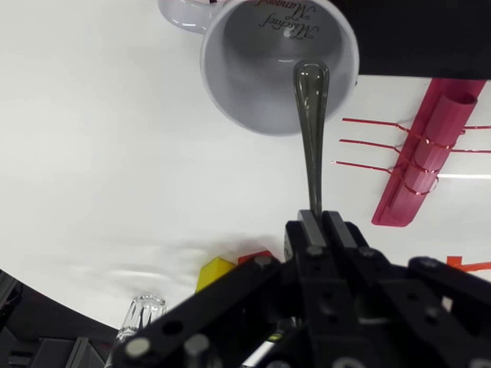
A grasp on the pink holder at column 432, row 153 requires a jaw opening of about 4.0cm.
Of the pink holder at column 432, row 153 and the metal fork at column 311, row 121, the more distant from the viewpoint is the pink holder.
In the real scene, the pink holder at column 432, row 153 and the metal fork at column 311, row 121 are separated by 19.7cm, point to point.
